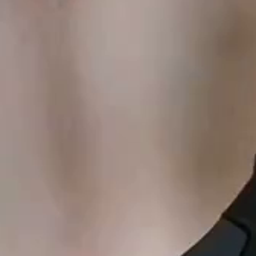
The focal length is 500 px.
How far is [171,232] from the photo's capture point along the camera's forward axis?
5.68 inches

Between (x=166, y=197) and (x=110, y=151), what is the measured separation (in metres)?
0.020

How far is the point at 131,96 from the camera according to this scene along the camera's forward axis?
0.457ft

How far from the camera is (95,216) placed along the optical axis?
0.147 meters

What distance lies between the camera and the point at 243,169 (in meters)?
0.138

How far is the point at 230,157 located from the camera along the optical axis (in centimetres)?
13.8

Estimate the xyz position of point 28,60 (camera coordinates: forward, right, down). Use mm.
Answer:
(142, -25, -18)

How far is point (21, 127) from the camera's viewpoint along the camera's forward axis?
0.146 m

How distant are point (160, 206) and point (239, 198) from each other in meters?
0.065

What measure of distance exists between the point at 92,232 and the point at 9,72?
0.049 m

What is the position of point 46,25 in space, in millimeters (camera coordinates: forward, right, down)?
(140, -21, -27)

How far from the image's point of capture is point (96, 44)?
139mm

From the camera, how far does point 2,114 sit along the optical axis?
14.6 centimetres

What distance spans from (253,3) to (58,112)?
0.060m

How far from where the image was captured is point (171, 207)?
14.3cm

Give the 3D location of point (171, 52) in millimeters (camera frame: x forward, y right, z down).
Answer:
(135, 12, -20)

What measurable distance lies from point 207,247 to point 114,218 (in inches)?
3.27

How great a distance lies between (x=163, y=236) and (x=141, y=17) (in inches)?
2.43
